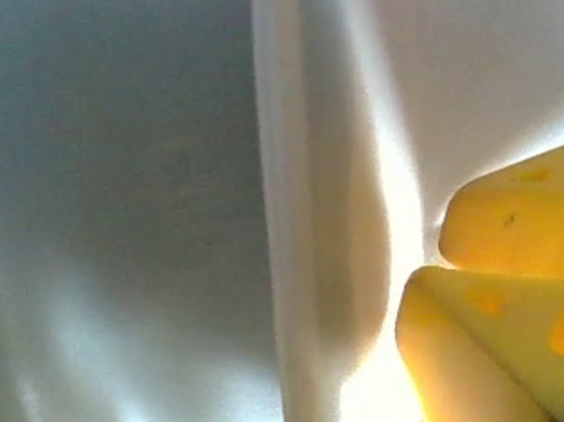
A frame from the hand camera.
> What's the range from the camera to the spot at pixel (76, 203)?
91 millimetres
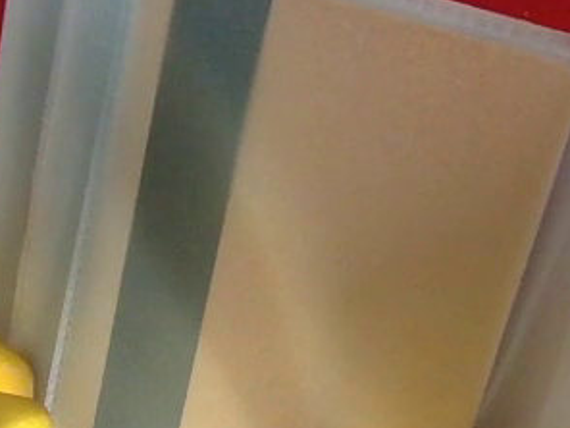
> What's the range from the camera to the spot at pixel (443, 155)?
78 millimetres
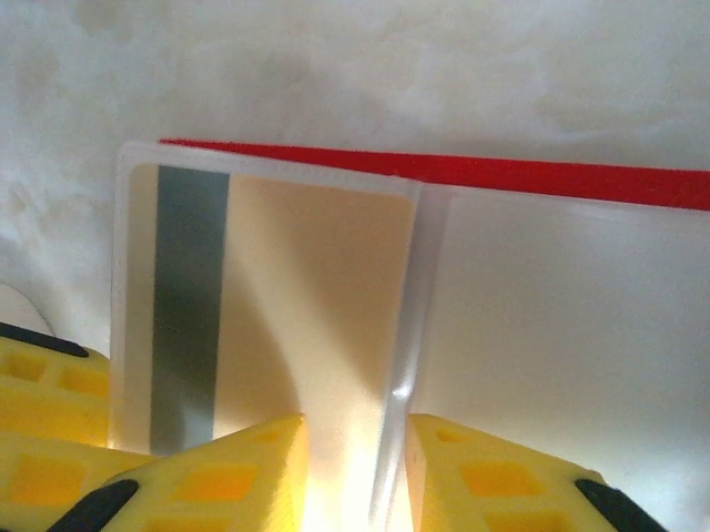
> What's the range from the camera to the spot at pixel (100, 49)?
145 millimetres
